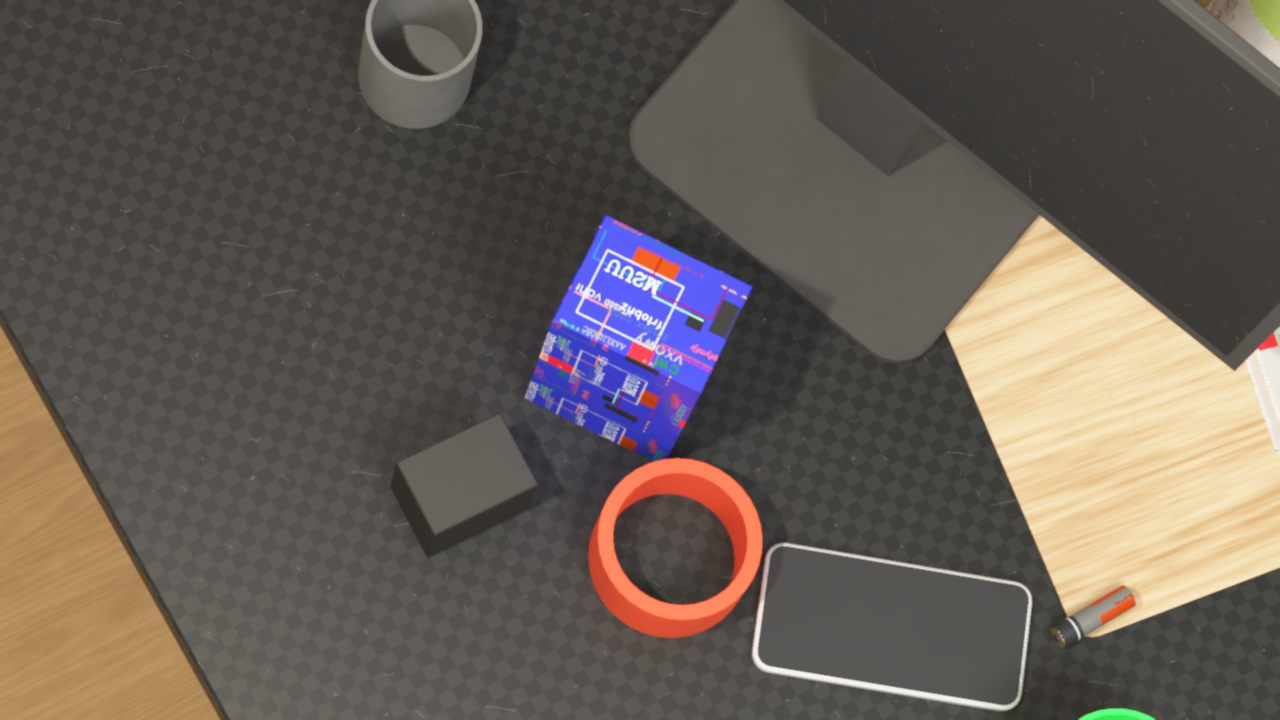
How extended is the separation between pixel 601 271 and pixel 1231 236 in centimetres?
33.6

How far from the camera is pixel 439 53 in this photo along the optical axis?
2233 millimetres

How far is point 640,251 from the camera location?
2.052m

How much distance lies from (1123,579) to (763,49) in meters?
0.377

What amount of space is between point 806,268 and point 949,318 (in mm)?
89

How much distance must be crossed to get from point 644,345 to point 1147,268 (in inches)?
10.99

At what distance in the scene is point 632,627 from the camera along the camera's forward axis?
2.154 metres

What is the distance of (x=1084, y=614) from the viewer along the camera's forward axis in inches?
85.67

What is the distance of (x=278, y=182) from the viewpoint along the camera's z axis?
2203 mm

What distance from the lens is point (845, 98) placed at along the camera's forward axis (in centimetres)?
219.2

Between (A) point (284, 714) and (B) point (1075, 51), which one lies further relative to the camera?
(A) point (284, 714)

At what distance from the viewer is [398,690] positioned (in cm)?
212.9

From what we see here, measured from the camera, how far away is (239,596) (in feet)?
6.995

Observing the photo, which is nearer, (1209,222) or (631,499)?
(1209,222)

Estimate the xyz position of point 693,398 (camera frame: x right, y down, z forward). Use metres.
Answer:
(0.029, 0.021, 2.049)

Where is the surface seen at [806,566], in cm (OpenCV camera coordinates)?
(9.5, 11.8, 217.0)

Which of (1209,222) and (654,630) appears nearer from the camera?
(1209,222)

